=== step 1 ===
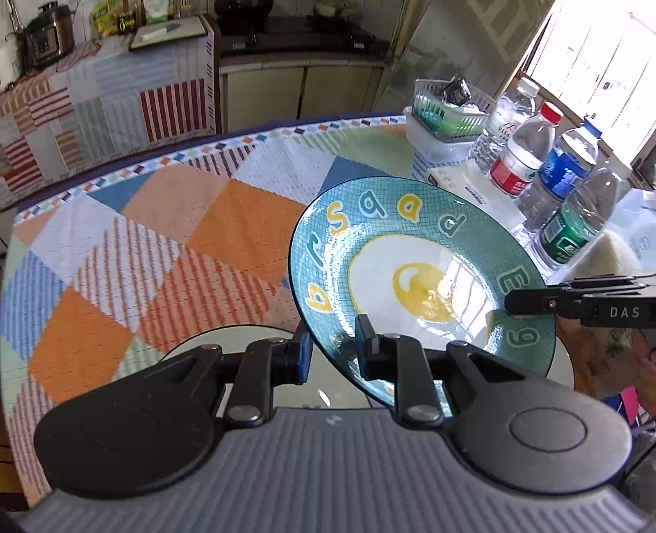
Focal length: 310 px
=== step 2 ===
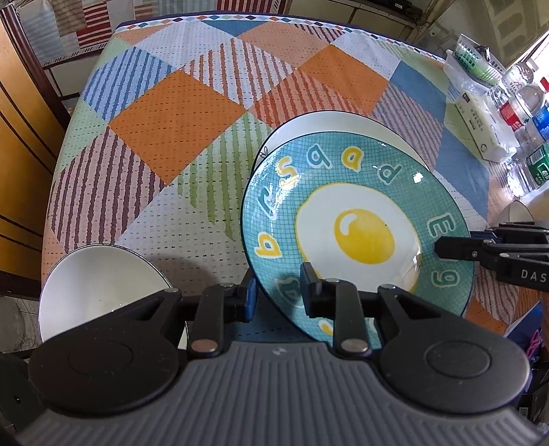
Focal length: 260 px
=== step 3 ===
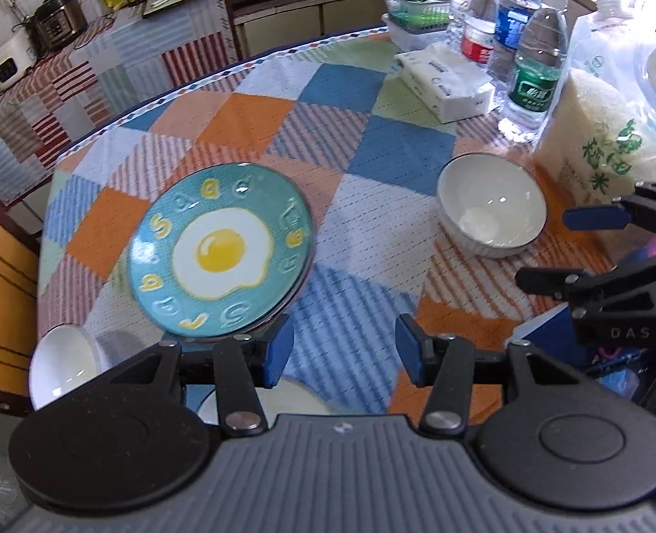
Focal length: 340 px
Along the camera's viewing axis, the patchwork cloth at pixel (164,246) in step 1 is 33.0 cm out.
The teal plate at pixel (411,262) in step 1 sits 21.3 cm from the camera.
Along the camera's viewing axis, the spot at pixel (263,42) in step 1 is 96.9 cm out.
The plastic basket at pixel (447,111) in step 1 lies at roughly 41.3 cm from the camera.
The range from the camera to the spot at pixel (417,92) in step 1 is 45.2 cm.
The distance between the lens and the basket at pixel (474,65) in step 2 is 36.3 cm.
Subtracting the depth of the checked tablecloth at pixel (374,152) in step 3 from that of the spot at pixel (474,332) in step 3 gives -11.6 cm.
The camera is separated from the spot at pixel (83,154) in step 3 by 50.4 cm.
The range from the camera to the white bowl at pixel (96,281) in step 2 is 14.9 cm.
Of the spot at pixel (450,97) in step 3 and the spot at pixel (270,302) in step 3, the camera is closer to the spot at pixel (270,302) in step 3.
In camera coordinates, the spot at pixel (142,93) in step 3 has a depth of 109.9 cm.
